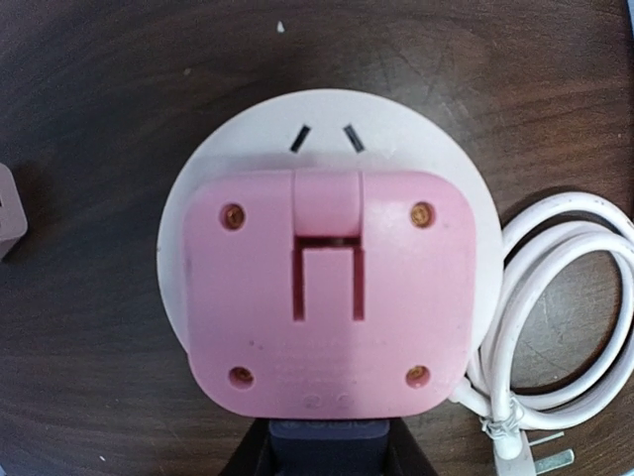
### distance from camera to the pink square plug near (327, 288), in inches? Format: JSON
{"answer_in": 2.5}

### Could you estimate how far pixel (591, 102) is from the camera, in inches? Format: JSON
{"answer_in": 3.9}

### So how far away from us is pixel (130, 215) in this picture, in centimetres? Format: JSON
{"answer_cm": 11.8}

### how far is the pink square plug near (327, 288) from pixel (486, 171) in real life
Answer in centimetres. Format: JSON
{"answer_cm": 8.0}

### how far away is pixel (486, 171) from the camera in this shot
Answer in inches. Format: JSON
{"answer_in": 4.2}

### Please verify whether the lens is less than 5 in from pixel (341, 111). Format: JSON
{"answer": true}

